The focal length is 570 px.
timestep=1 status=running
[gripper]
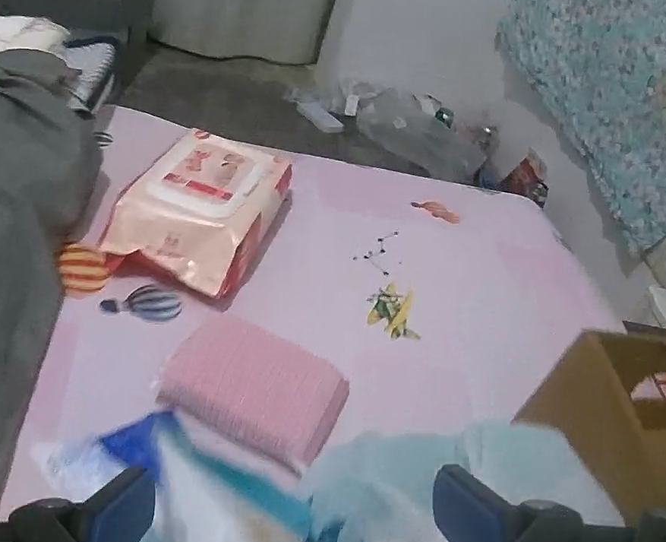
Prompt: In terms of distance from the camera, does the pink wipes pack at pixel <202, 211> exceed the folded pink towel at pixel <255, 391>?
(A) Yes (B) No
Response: A

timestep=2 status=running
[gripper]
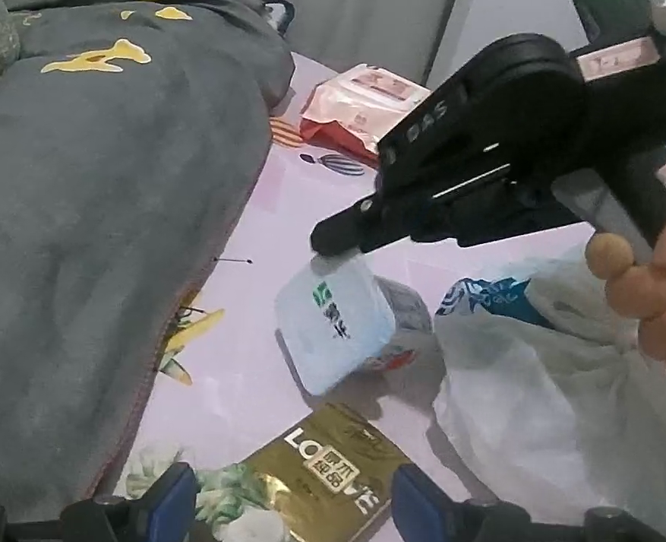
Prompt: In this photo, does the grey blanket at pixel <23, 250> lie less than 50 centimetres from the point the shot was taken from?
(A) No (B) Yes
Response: B

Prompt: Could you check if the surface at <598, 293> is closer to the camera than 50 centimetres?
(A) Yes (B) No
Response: A

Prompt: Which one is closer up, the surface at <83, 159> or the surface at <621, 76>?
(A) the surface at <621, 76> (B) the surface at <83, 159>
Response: A

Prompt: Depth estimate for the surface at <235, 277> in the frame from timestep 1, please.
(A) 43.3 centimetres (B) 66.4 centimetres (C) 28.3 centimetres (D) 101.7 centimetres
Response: A

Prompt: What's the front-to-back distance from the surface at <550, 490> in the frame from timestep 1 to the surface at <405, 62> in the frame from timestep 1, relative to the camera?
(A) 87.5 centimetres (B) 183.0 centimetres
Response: B

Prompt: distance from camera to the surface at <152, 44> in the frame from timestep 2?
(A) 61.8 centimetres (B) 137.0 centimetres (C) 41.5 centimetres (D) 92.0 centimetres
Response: C

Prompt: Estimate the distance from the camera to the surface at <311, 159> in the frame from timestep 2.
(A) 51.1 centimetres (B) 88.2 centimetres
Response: A

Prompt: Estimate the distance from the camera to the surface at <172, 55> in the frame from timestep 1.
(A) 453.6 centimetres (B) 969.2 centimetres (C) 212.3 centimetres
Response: C

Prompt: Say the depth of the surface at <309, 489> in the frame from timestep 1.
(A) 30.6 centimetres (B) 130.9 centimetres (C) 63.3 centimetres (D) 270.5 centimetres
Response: A

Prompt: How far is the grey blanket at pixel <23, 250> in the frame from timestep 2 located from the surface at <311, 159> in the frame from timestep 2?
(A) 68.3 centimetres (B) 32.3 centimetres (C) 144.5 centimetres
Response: B

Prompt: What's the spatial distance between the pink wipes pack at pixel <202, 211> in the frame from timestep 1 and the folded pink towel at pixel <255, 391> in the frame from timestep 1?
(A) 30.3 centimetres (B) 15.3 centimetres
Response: B

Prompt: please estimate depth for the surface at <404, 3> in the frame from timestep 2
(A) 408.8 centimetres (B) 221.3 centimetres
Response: B

